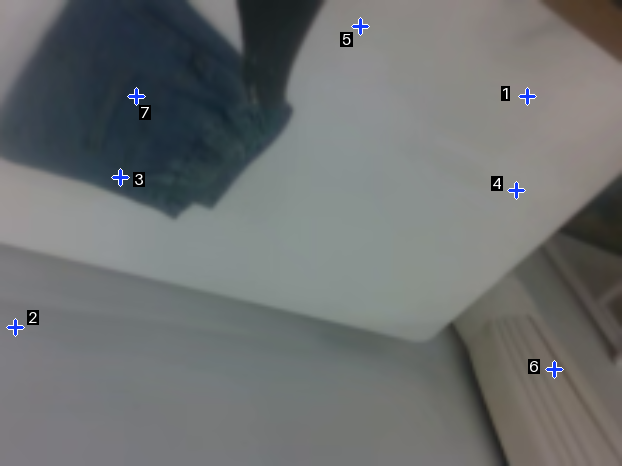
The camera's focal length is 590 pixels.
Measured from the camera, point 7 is 0.64 m away.
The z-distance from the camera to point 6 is 1.14 m.
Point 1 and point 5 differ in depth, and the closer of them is point 5.
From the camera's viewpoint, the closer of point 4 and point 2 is point 2.
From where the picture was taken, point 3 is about 0.71 m away.
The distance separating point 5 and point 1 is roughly 0.28 m.
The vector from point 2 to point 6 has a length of 0.93 m.
